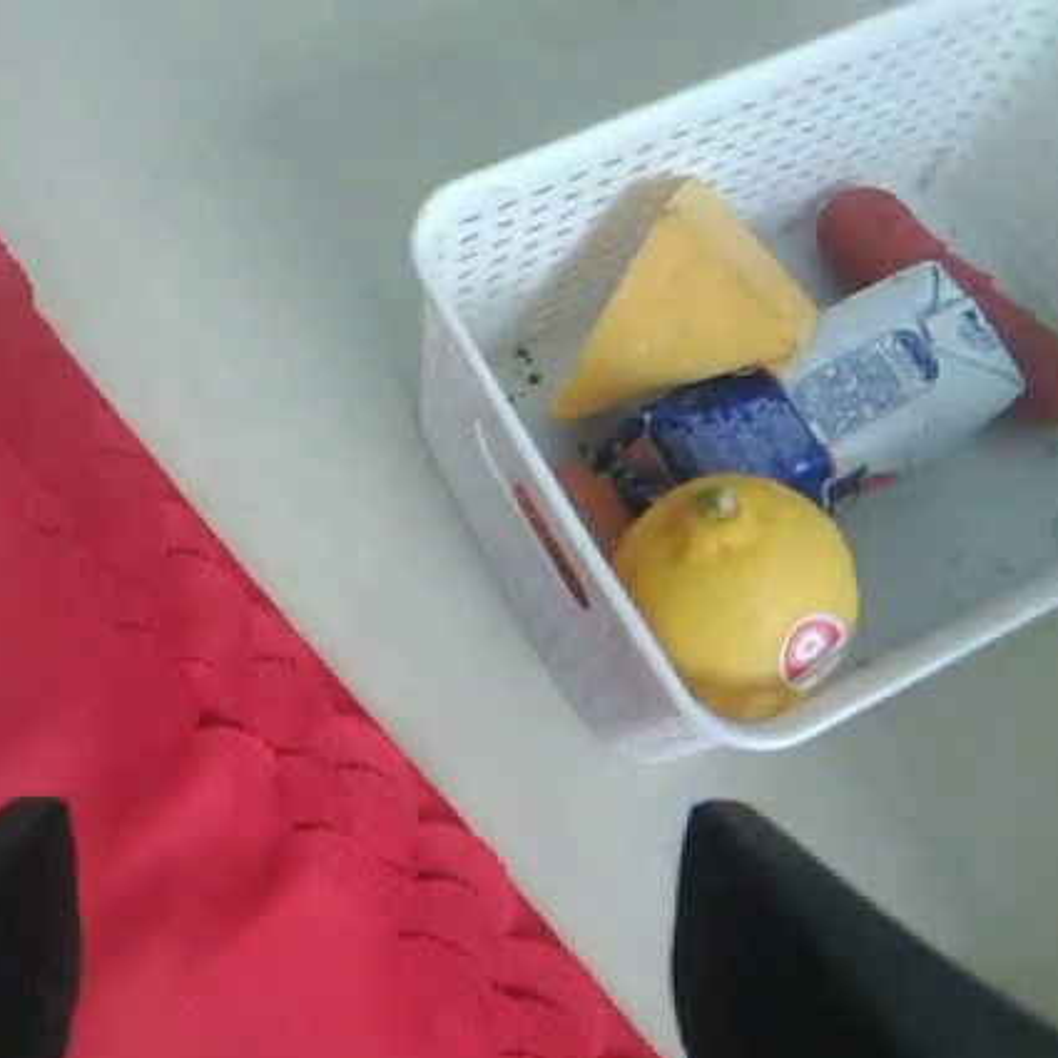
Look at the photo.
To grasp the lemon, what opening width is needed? 44 mm.
